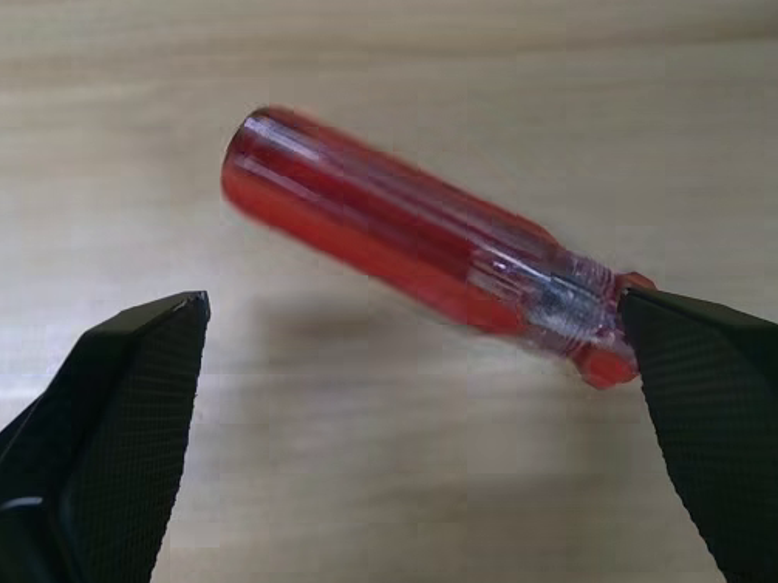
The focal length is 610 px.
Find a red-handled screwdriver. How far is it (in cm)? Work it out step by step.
Pixel: (466, 257)
Endpoints: (414, 298), (464, 191)
Span in pixels = sqrt((464 - 414)**2 + (298 - 191)**2) = 118 px
True span ~ 2.5 cm
Distance = focal length * true span / span in pixels = 610 * 2.5 / 118 = 12.9 cm
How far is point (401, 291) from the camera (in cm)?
13.0
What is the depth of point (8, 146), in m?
0.14
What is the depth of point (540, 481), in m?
0.12
